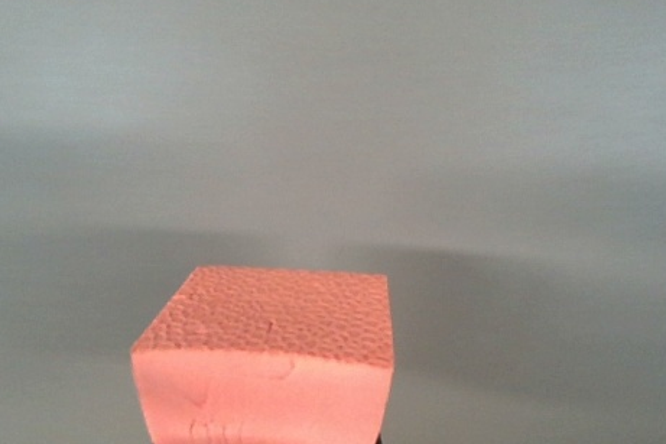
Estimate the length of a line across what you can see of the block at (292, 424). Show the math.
Actual size ~ 5.5 cm
Edges: (144, 417), (379, 429)
Size in the image = sqrt((379 - 144)**2 + (429 - 417)**2) = 235 px
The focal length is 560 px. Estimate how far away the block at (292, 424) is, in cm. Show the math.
Distance from the camera = focal length * actual size / size in the image = 560 * 5.5 / 235 = 13.1 cm
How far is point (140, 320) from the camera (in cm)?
31.7
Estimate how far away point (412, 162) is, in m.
0.282
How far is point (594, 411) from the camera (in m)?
0.302
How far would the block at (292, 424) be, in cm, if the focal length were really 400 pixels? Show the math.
Distance from the camera = focal length * actual size / size in the image = 400 * 5.5 / 235 = 9.4 cm
